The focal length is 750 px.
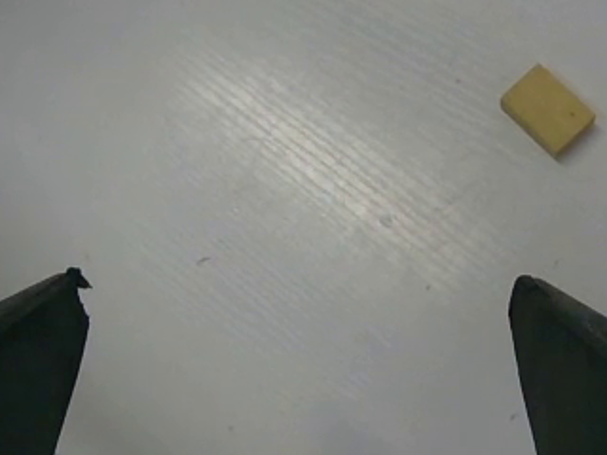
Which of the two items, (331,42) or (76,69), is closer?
(331,42)

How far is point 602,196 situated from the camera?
0.958 feet

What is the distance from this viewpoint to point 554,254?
11.54 inches

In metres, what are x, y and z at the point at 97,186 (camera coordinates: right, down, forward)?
(-0.097, -0.019, 0.352)

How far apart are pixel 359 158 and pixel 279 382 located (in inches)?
3.96

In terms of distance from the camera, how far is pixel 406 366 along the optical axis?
301 mm

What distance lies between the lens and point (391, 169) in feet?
1.039

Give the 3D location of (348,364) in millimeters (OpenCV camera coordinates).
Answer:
(18, 56, 308)

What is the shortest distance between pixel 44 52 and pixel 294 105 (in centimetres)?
13.7

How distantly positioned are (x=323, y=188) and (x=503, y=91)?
8.7cm

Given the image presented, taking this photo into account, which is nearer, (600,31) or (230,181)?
(600,31)

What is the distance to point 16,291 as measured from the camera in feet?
1.165

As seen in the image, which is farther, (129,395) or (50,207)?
(50,207)

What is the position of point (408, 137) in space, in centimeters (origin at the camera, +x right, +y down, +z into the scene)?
(4.5, -3.9, 31.7)

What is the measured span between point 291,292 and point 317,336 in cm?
2.2

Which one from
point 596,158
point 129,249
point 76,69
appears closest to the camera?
point 596,158

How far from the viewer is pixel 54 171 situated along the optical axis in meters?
0.360

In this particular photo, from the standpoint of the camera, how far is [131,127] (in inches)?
13.89

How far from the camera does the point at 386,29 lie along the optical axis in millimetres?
328

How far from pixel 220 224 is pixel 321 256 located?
0.159ft

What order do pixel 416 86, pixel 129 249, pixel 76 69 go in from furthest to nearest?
pixel 76 69, pixel 129 249, pixel 416 86

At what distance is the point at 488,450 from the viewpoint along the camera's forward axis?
0.946 feet

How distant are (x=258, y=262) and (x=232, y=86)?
0.273 feet
